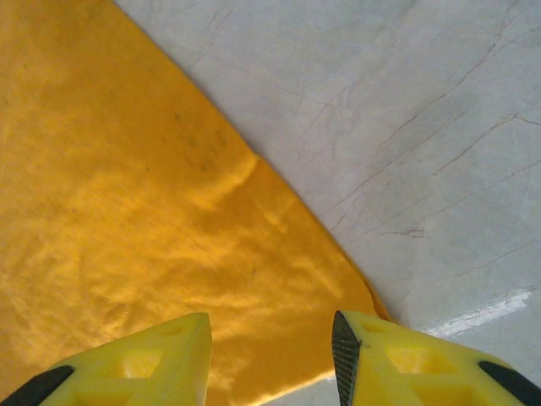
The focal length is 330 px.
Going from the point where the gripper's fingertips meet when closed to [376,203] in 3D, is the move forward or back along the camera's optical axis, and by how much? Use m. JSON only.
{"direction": "forward", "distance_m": 0.076}

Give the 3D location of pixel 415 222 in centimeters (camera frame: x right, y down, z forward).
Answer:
(7.3, 0.9, 16.2)

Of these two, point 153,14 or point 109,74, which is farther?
point 109,74

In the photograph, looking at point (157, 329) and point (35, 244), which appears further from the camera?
point (35, 244)

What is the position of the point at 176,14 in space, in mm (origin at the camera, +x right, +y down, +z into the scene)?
(-54, -113, 196)

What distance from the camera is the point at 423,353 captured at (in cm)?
6.9

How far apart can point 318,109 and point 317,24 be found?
40 mm

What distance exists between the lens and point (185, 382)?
0.225ft

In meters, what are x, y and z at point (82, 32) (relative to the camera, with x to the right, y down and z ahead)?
(-0.129, -0.120, 0.230)

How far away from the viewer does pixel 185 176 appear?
214 millimetres

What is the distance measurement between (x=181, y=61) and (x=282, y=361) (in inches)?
7.73

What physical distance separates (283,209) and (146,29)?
143 mm

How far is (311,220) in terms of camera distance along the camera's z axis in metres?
0.184

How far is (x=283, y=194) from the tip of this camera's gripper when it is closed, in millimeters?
104

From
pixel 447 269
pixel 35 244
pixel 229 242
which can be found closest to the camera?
pixel 447 269

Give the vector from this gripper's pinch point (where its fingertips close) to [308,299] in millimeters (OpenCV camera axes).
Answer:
(23, 21, 100)

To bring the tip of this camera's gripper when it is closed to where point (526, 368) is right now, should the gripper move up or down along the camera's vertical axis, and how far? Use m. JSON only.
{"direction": "down", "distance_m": 0.042}

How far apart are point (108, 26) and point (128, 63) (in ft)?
0.097

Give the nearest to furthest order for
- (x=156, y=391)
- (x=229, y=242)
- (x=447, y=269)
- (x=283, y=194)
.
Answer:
(x=156, y=391) < (x=447, y=269) < (x=283, y=194) < (x=229, y=242)

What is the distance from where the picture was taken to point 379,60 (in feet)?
0.505

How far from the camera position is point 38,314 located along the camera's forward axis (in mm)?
337

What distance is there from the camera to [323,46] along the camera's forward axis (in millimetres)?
164

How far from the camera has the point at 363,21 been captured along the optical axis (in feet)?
0.503

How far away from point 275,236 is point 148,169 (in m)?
0.102

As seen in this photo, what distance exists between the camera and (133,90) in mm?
220

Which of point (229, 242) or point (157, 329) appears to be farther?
point (229, 242)
